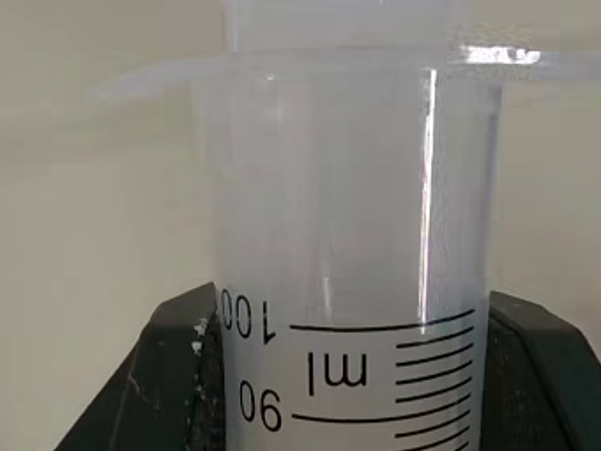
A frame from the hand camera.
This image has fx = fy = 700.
1. The syringe located at x=349, y=411 is how far from the camera?
77 mm
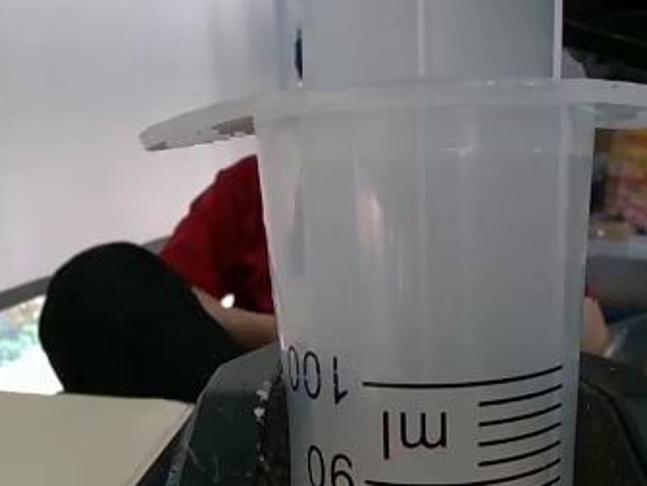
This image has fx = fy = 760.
2. Point x=441, y=91 is how far from the camera?
73 mm
